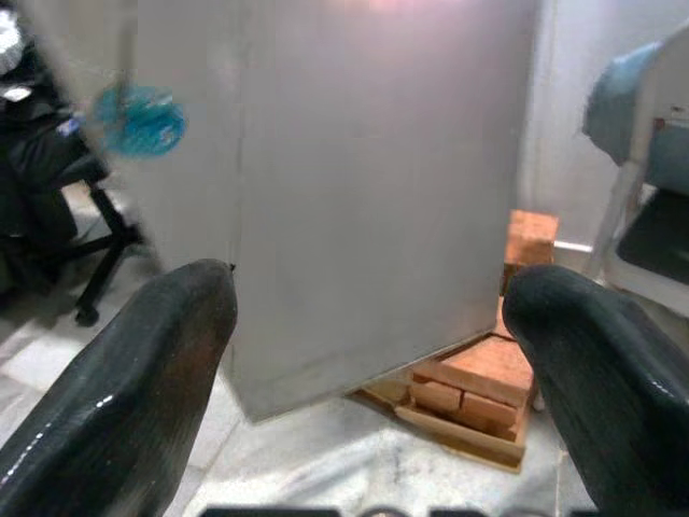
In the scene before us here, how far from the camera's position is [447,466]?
32.30 inches

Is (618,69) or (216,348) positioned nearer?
(216,348)

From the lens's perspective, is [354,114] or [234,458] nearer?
[354,114]

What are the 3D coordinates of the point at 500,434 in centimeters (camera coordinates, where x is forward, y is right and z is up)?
(79.5, 28.0, -32.2)

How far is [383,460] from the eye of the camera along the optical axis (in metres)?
0.85

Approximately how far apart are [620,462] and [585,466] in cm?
1.1

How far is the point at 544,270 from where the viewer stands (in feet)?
0.31

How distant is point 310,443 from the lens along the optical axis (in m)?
0.90

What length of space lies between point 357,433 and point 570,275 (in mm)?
884

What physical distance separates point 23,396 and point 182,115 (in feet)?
3.84

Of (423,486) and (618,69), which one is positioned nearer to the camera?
(618,69)

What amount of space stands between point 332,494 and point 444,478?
211mm

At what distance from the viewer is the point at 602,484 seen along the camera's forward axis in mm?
72

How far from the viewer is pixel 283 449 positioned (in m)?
0.90

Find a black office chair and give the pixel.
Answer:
(65, 206)

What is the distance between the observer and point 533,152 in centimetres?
93.8

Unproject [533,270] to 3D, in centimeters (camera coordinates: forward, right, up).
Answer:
(9.7, 4.1, -0.3)

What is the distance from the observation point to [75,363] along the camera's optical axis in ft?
0.21
